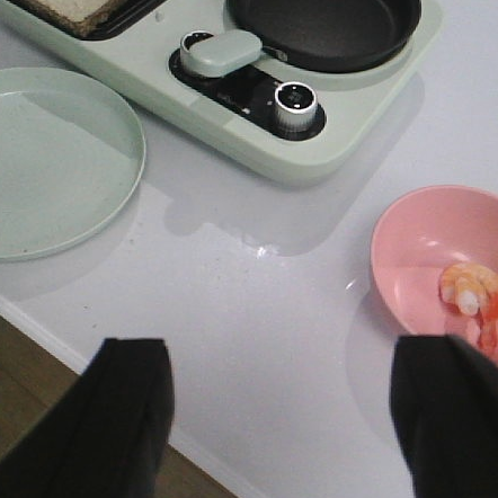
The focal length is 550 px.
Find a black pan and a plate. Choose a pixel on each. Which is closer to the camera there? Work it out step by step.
Black pan: pixel (321, 20), depth ≈ 48.3 cm
Plate: pixel (28, 156), depth ≈ 43.8 cm
Depths: 43.8 < 48.3
Closer: plate
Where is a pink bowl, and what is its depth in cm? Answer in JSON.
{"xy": [438, 227], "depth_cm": 40.9}
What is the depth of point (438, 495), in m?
0.087
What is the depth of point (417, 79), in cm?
53.8
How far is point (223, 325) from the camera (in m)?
0.388
